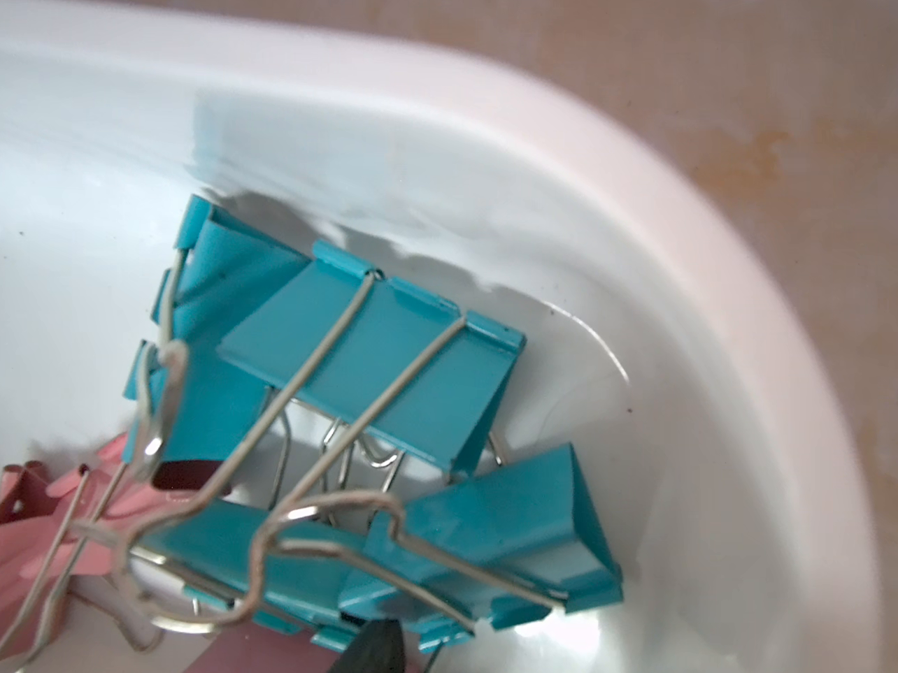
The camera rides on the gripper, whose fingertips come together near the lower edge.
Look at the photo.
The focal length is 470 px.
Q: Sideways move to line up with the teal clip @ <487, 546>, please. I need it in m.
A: left: 0.007 m
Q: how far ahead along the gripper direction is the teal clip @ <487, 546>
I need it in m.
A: 0.008 m
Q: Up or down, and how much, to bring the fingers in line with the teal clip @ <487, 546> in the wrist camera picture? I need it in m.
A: up: 0.019 m
